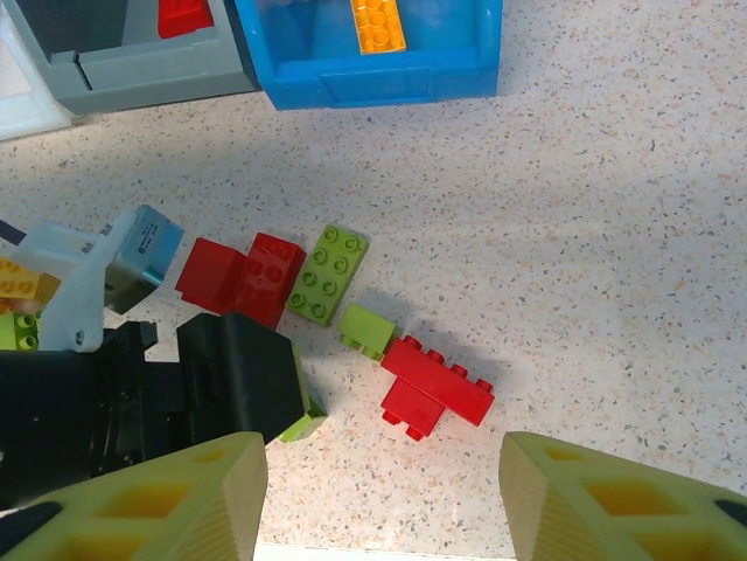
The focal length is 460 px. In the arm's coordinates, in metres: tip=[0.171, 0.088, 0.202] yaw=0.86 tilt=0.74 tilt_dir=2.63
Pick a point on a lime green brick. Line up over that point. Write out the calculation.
Lime green brick: pixel (19, 327)
Going straight down, the gripper lands at: (434, 426)
Gap right in the picture: about -0.287 m
Gap up in the picture: about 0.065 m
Picture right, in the arm's axes = (cos(yaw), sin(yaw)) = (cos(0.86), sin(0.86)) = (0.652, 0.758)
Picture up, in the arm's axes = (-sin(yaw), cos(yaw)) = (-0.758, 0.652)
Move = gap right * picture right + gap up * picture up = -0.287 * (0.652, 0.758) + 0.065 * (-0.758, 0.652) = (-0.236, -0.175) m
New position = tip + move = (0.171, 0.088) + (-0.236, -0.175) = (-0.065, -0.087) m
Length of the move = sqrt((-0.236)^2 + (-0.175)^2) = 0.294 m
Lined up before the move (within 0.02 m)? 0.294 >= 0.02, so no
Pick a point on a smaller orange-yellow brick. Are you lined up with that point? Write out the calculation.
Smaller orange-yellow brick: pixel (371, 20)
Going straight down, the gripper lands at: (434, 426)
Gap right in the picture: about -0.033 m
Gap up in the picture: about 0.273 m
Picture right, in the arm's axes = (cos(yaw), sin(yaw)) = (cos(0.86), sin(0.86)) = (0.652, 0.758)
Picture up, in the arm's axes = (-sin(yaw), cos(yaw)) = (-0.758, 0.652)
Move = gap right * picture right + gap up * picture up = -0.033 * (0.652, 0.758) + 0.273 * (-0.758, 0.652) = (-0.228, 0.153) m
New position = tip + move = (0.171, 0.088) + (-0.228, 0.153) = (-0.057, 0.241) m
Length of the move = sqrt((-0.228)^2 + 0.153^2) = 0.275 m
Lined up (within 0.02 m)? 0.275 >= 0.02, so no
